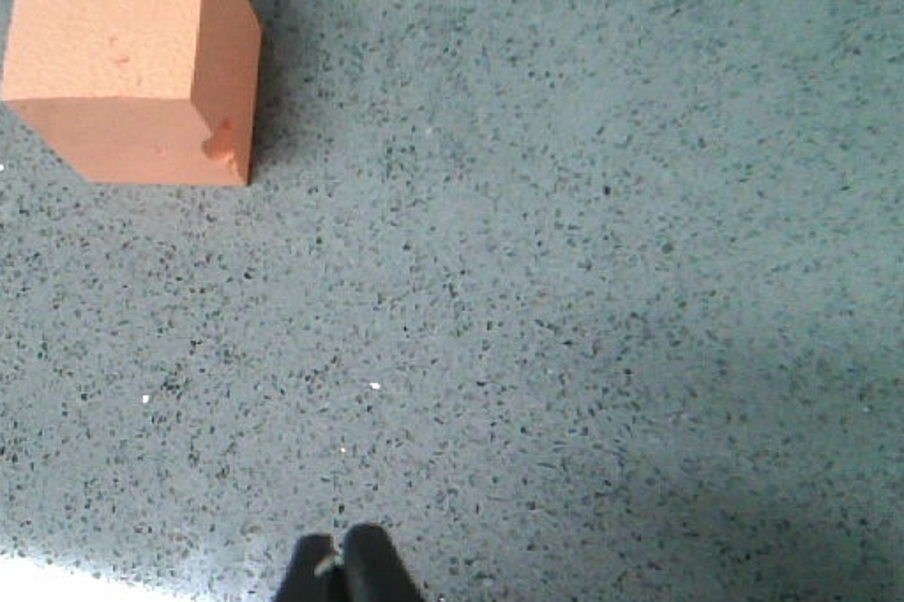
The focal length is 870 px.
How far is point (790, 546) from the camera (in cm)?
25.5
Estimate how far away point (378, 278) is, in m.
0.29
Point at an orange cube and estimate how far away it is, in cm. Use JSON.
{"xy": [129, 67], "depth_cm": 25.2}
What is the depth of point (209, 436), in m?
0.29
